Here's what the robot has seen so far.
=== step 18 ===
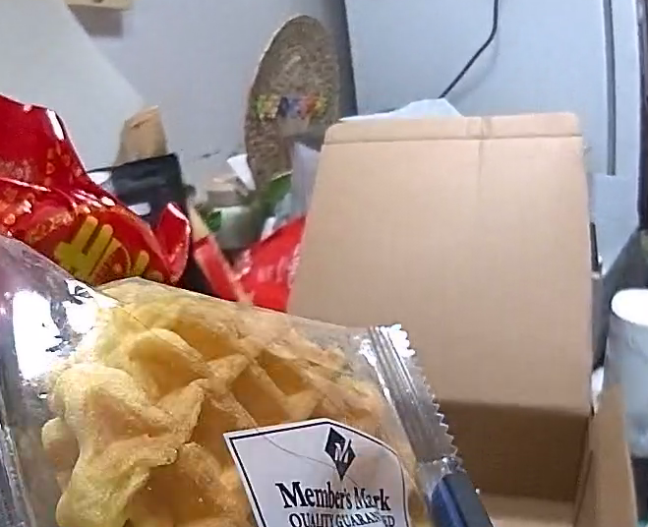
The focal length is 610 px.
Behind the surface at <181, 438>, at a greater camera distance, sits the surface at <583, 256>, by 340 millimetres.
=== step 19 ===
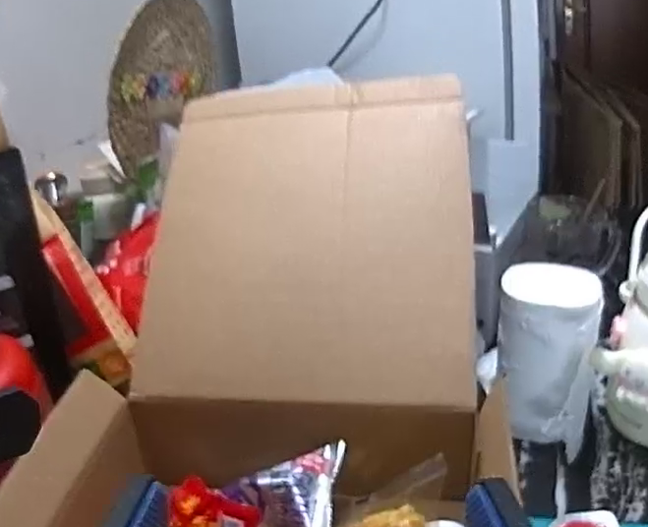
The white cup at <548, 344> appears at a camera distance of 413 millimetres.
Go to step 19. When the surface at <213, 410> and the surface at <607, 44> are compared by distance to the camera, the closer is the surface at <213, 410>.
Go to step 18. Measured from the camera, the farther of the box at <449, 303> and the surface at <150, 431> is the box at <449, 303>.
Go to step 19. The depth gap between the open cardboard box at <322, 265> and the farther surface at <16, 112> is 246 millimetres.
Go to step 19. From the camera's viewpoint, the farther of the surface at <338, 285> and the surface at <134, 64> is the surface at <134, 64>.
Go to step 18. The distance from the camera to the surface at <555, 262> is 420 millimetres.
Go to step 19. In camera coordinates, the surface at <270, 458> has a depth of 396 millimetres.
